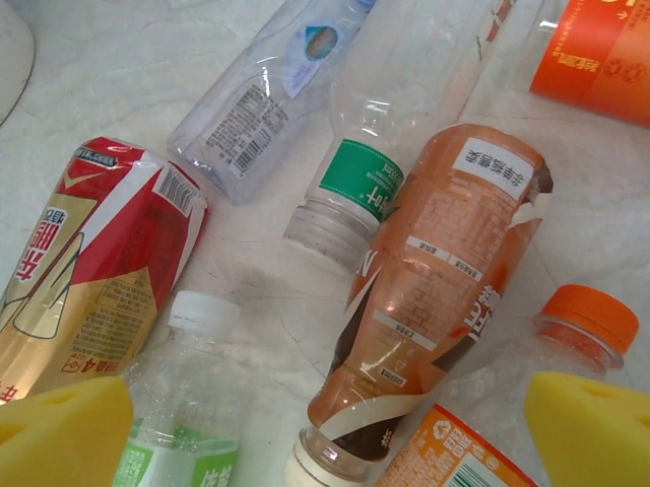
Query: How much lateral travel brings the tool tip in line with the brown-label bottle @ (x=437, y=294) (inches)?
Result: right 1.6 in
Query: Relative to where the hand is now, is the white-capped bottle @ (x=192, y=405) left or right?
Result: left
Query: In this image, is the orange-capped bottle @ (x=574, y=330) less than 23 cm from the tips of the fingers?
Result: yep
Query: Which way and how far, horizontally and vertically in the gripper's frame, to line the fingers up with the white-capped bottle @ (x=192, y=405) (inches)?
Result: left 2.3 in, down 2.8 in
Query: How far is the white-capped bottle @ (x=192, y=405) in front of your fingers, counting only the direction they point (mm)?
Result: 61 mm
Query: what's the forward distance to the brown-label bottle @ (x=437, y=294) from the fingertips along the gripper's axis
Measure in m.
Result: 0.054 m
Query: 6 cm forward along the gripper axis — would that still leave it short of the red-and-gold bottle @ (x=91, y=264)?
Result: yep
